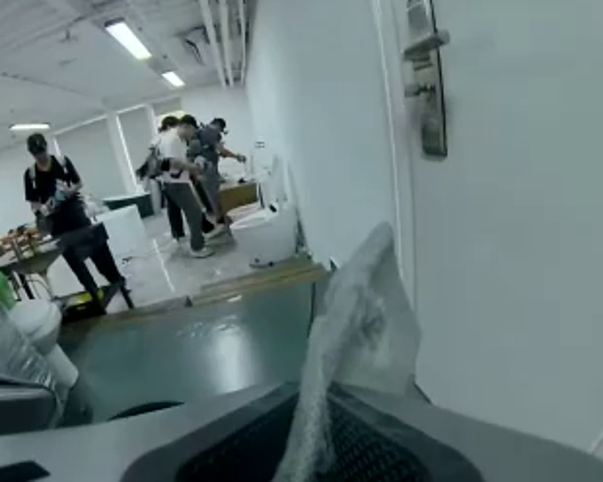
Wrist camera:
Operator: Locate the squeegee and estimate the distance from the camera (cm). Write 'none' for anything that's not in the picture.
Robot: none
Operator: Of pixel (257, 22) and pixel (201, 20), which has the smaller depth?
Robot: pixel (257, 22)
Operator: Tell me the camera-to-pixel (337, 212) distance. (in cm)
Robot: 148
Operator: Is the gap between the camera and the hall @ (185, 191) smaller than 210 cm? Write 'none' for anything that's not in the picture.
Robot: no
